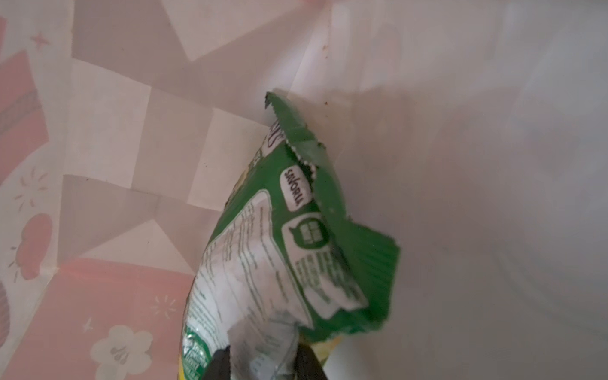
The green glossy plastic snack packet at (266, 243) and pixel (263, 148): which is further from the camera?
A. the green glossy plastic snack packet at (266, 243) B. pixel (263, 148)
B
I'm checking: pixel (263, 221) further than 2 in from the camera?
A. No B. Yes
B
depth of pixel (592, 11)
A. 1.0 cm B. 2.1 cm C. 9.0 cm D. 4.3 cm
C
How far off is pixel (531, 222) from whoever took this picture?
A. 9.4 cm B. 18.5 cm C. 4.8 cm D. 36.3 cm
A
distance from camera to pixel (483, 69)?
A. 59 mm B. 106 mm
B
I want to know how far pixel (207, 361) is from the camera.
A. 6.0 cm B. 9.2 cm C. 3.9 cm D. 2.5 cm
B
